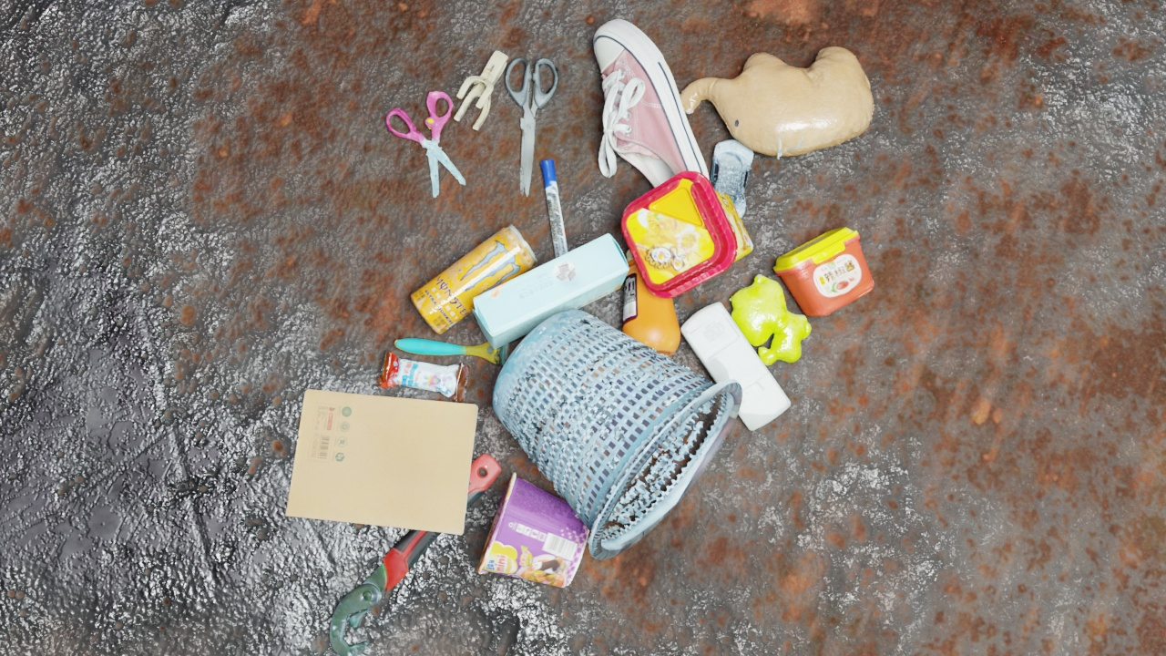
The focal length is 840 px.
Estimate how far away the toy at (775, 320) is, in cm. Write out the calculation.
Edge pixels: (743, 287), (799, 358)
Real span ≈ 10.5 cm
Span in pixels = √((799 − 743)² + (358 − 287)²) = 90 px
Depth = focal length × real span / span in pixels = 840 × 10.5 / 90 = 98.0 cm
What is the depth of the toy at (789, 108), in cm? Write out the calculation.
Edge pixels: (684, 110), (872, 93)
Real span ≈ 22.3 cm
Span in pixels = √((872 − 684)² + (110 − 93)²) = 189 px
Depth = focal length × real span / span in pixels = 840 × 22.3 / 189 = 99.1 cm
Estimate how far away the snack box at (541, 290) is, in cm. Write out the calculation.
Edge pixels: (479, 326), (625, 255)
Real span ≈ 18.2 cm
Span in pixels = √((625 − 479)² + (326 − 255)²) = 162 px
Depth = focal length × real span / span in pixels = 840 × 18.2 / 162 = 94.4 cm
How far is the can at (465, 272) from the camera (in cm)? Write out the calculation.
Edge pixels: (422, 317), (526, 241)
Real span ≈ 14.9 cm
Span in pixels = √((526 − 422)² + (317 − 241)²) = 129 px
Depth = focal length × real span / span in pixels = 840 × 14.9 / 129 = 97.0 cm
